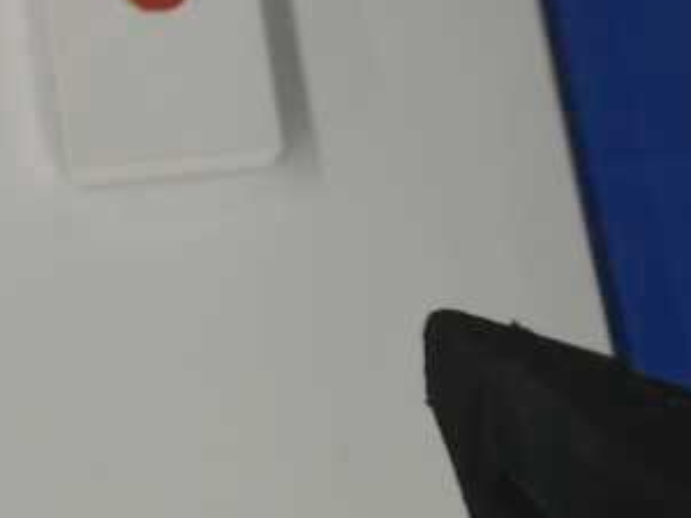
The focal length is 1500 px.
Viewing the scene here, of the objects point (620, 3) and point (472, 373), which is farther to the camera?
point (620, 3)

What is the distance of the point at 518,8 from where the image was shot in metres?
0.426

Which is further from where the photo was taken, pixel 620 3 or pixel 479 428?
pixel 620 3

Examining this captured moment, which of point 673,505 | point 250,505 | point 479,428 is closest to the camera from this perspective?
point 673,505

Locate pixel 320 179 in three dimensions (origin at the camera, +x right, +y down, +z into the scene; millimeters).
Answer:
(-7, -21, 405)

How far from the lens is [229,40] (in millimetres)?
388

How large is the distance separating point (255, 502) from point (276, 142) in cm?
9.3

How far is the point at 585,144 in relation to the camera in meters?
0.424

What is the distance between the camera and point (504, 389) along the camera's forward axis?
13.2cm

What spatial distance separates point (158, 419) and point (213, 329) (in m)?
0.028

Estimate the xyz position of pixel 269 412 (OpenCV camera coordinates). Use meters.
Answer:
(-0.020, 0.040, 0.389)

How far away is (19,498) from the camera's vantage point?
1.218ft

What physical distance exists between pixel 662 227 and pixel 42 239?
0.169m

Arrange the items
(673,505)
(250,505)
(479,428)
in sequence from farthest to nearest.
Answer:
1. (250,505)
2. (479,428)
3. (673,505)

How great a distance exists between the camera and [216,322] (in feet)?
1.284

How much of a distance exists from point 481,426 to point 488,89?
28.7 centimetres

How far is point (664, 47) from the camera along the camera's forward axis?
1.428ft

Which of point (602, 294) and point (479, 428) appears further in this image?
point (602, 294)

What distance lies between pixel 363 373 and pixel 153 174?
7.6 centimetres

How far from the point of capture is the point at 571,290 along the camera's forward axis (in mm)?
412

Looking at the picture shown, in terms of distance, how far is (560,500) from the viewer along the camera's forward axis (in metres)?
0.118

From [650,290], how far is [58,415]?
0.536ft

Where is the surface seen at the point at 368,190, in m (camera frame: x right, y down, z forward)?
(0.006, -0.018, 0.407)
